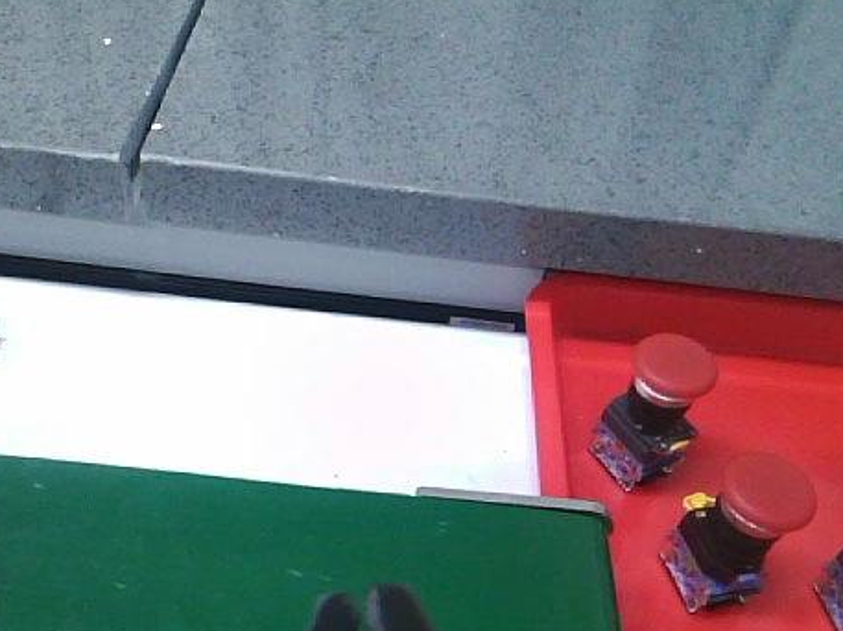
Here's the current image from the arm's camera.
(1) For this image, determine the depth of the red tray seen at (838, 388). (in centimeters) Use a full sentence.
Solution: The estimated depth of the red tray seen at (838, 388) from the camera is 51.2 centimeters.
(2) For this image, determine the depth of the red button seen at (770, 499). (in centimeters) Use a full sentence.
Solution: The estimated depth of the red button seen at (770, 499) from the camera is 36.0 centimeters.
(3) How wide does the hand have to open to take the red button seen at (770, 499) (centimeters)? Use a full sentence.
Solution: The width of the red button seen at (770, 499) is 3.6 centimeters.
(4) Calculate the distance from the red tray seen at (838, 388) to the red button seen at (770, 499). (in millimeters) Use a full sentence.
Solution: The red tray seen at (838, 388) and the red button seen at (770, 499) are 191 millimeters apart.
